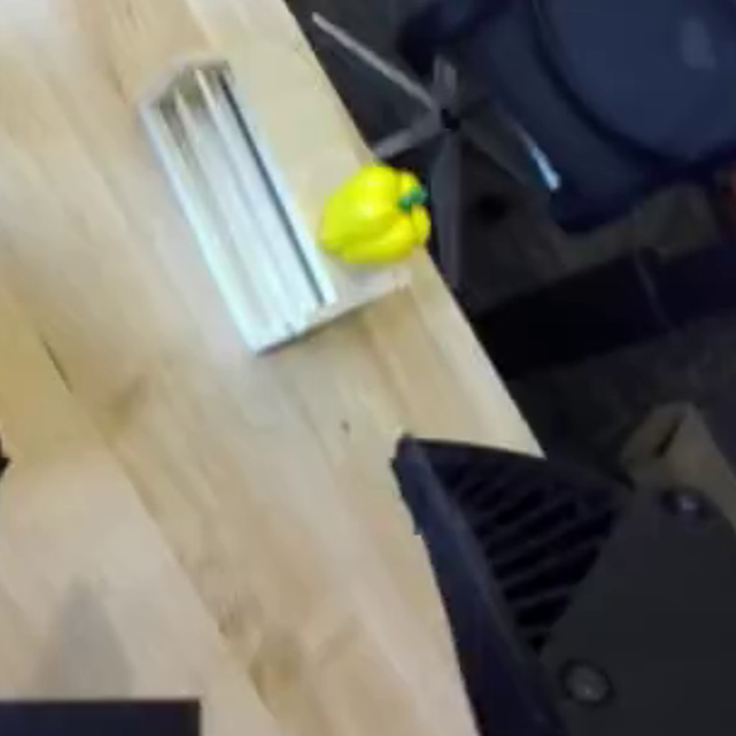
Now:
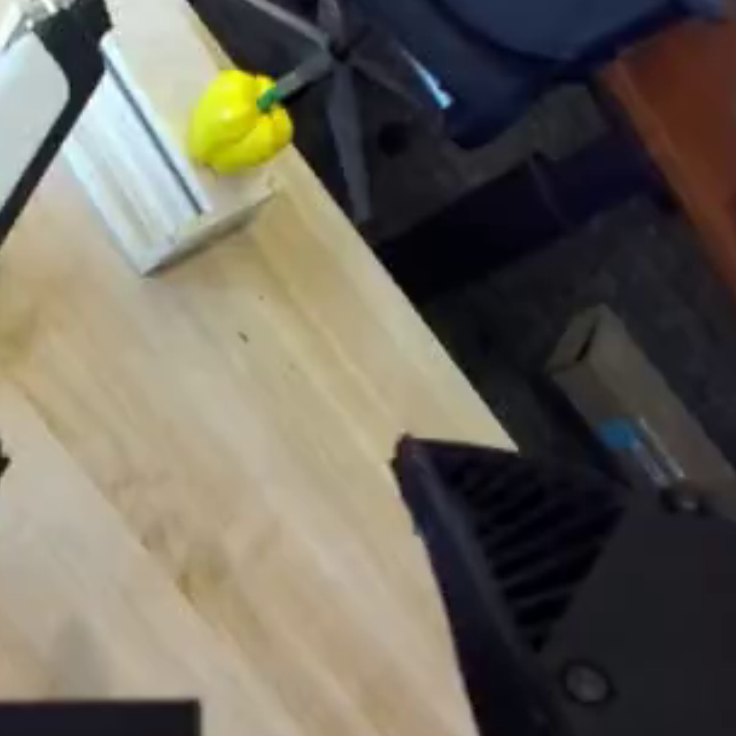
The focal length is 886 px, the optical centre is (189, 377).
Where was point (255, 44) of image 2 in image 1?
[369, 107]
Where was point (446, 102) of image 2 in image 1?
[555, 184]
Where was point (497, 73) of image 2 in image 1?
[614, 164]
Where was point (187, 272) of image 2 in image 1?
[299, 355]
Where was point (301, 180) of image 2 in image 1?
[423, 275]
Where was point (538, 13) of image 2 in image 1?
[667, 109]
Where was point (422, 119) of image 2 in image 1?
[525, 196]
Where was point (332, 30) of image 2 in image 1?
[445, 99]
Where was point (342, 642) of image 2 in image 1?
out of view
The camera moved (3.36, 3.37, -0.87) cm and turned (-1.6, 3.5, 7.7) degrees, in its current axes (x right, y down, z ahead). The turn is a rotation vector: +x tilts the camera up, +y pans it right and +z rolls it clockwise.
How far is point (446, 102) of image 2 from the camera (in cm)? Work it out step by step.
Same point in image 1: (555, 184)
Lens distortion: small
Without the rotation = (555, 184) rotated by (1.6, -3.5, -7.7) degrees = (466, 119)
Parallax in x = 466 - 446 = 20 px
Pixels from centre = 466 - 189 = 277 px
Depth = (focal length * move right - pixels from centre * move ahead) / parallax = (886 * 3.36 - 277 * (-0.87)) / 20 = (2976.96 - (-240.99)) / 20 = 3217.95 / 20 = 160.9 cm
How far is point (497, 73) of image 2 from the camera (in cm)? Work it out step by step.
Same point in image 1: (614, 164)
Lens distortion: small
Without the rotation = (614, 164) rotated by (1.6, -3.5, -7.7) degrees = (519, 93)
Parallax in x = 519 - 497 = 22 px
Pixels from centre = 519 - 189 = 330 px
Depth = (focal length * move right - pixels from centre * move ahead) / parallax = (886 * 3.36 - 330 * (-0.87)) / 22 = (2976.96 - (-287.1)) / 22 = 3264.06 / 22 = 148.4 cm
